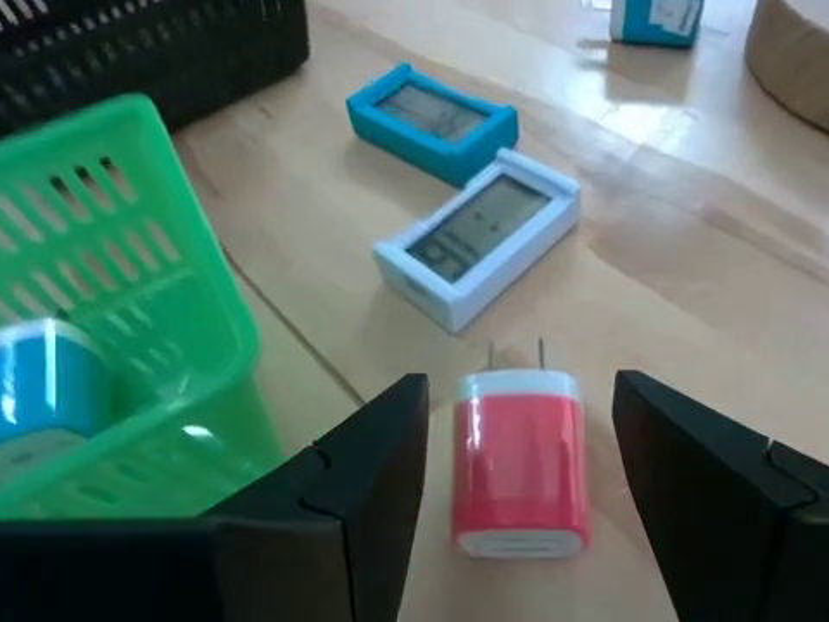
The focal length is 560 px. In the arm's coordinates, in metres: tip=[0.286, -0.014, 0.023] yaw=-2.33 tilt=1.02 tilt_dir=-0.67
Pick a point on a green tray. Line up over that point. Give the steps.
Green tray: at (69, 223)
Where the gripper would land: (538, 433)
Gap right in the image ≈ -0.132 m
Gap up in the image ≈ 0.066 m
Image right, in the arm's axes = (cos(yaw), sin(yaw)) = (cos(-2.33), sin(-2.33)) = (-0.688, -0.725)
Image up, in the arm's axes = (-sin(yaw), cos(yaw)) = (0.725, -0.688)
Move = gap right × image right + gap up × image up = -0.132 × (-0.688, -0.725) + 0.066 × (0.725, -0.688) = (0.139, 0.050) m
Goal = tip + move = (0.286, -0.014) + (0.139, 0.050) = (0.425, 0.036) m
Distance to move = √(0.139² + 0.050²) = 0.148 m
Lined up to begin with (within 0.02 m)? 0.148 ≥ 0.02, so no
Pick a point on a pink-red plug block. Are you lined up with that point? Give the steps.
Pink-red plug block: at (522, 477)
Where the gripper would land: (538, 433)
Gap right in the image ≈ -0.004 m
Gap up in the image ≈ -0.009 m
Image right, in the arm's axes = (cos(yaw), sin(yaw)) = (cos(-2.33), sin(-2.33)) = (-0.688, -0.725)
Image up, in the arm's axes = (-sin(yaw), cos(yaw)) = (0.725, -0.688)
Move = gap right × image right + gap up × image up = -0.004 × (-0.688, -0.725) + (-0.009) × (0.725, -0.688) = (-0.004, 0.009) m
Goal = tip + move = (0.286, -0.014) + (-0.004, 0.009) = (0.282, -0.005) m
Distance to move = √((-0.004)² + 0.009²) = 0.010 m
Lined up (within 0.02 m)? 0.010 < 0.02, so yes
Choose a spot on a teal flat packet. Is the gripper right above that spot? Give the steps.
Teal flat packet: at (432, 123)
Where the gripper would land: (538, 433)
Gap right in the image ≈ -0.034 m
Gap up in the image ≈ 0.137 m
Image right, in the arm's axes = (cos(yaw), sin(yaw)) = (cos(-2.33), sin(-2.33)) = (-0.688, -0.725)
Image up, in the arm's axes = (-sin(yaw), cos(yaw)) = (0.725, -0.688)
Move = gap right × image right + gap up × image up = -0.034 × (-0.688, -0.725) + 0.137 × (0.725, -0.688) = (0.123, -0.070) m
Goal = tip + move = (0.286, -0.014) + (0.123, -0.070) = (0.409, -0.084) m
Distance to move = √(0.123² + (-0.070)²) = 0.142 m
Lined up (within 0.02 m)? 0.142 ≥ 0.02, so no
